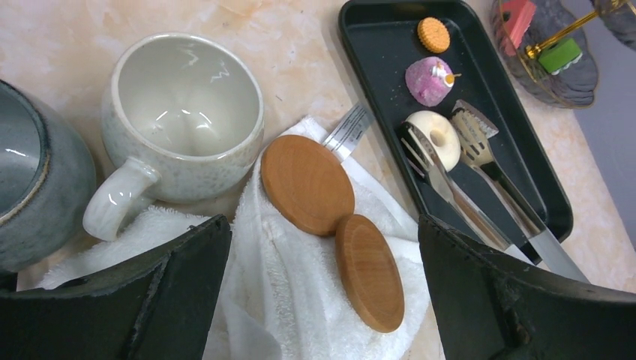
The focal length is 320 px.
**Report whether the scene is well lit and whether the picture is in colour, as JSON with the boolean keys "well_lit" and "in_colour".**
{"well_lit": true, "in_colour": true}

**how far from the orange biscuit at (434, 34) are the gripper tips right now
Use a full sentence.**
The distance separating the orange biscuit at (434, 34) from the fingertips is 35.9cm.

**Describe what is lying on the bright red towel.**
The towel is white, not red, and two flat brown discs are lying on it.

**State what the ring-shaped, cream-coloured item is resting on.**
On the black tray

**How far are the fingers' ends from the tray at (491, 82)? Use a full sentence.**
The tray at (491, 82) lies roughly 40.6cm from the fingertips.

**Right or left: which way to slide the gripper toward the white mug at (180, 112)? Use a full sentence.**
To bring the tool in line with the white mug at (180, 112), nudge it left.

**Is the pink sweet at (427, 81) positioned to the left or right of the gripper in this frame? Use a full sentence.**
To line up with the pink sweet at (427, 81), the gripper must shift right.

